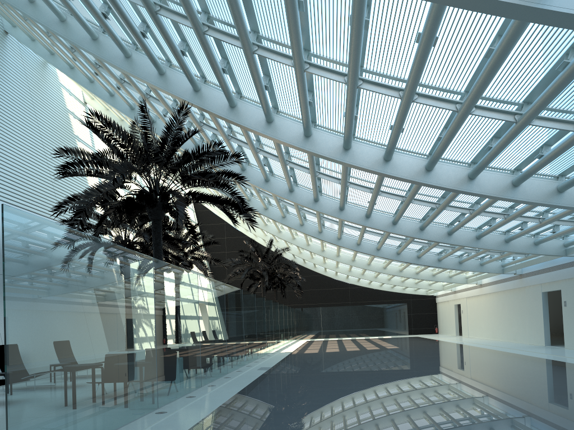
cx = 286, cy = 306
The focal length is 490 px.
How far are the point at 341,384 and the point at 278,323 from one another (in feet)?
55.4

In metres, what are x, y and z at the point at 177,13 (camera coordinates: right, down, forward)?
(-1.91, -5.13, 8.57)

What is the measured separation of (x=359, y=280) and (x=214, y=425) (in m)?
33.7

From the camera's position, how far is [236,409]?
27.4 feet

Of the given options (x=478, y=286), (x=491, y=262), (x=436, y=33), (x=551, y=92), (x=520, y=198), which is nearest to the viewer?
(x=436, y=33)

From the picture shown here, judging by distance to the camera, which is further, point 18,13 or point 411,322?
point 411,322

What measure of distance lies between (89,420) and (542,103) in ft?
25.2

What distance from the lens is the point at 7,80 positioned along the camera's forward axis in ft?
58.5

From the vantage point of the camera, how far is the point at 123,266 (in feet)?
24.0

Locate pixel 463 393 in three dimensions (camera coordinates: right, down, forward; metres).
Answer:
(3.26, 1.63, 9.02)

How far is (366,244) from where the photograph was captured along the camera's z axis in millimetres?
23138

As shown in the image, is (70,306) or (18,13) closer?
(70,306)

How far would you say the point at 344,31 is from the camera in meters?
7.37

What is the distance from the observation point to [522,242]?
16.6 metres

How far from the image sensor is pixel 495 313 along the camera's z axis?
87.1 feet

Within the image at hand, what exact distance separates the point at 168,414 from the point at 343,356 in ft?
42.2

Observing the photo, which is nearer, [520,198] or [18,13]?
[520,198]

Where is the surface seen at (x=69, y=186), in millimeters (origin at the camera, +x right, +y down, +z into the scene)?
(-9128, -5035, 20537)

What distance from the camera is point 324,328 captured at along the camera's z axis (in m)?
40.6

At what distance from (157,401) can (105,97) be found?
46.7 ft

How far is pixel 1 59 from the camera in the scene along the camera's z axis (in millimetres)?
17897

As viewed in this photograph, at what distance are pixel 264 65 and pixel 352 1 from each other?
12.4 ft

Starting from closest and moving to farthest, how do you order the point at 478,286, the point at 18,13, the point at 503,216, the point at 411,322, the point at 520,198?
1. the point at 520,198
2. the point at 503,216
3. the point at 18,13
4. the point at 478,286
5. the point at 411,322
